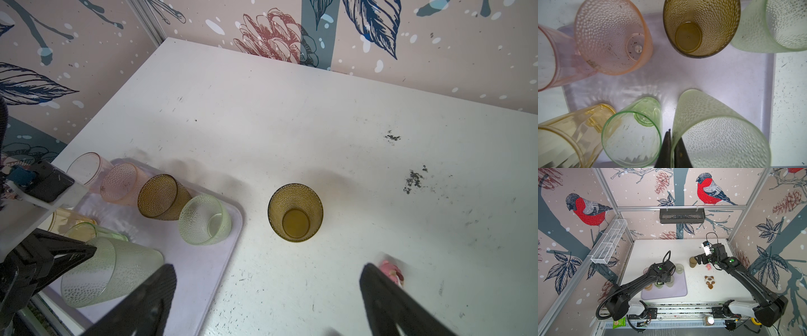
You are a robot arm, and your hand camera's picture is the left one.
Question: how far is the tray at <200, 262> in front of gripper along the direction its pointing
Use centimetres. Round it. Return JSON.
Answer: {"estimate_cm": 17}

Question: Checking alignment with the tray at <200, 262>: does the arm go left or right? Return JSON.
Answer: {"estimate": "left"}

